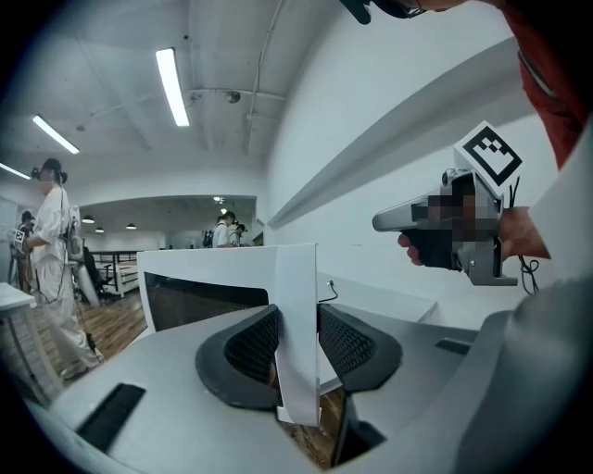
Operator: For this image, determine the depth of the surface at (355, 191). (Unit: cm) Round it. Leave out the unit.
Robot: 81
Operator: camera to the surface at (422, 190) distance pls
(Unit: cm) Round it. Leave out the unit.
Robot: 44
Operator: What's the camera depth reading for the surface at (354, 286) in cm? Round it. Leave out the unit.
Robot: 75
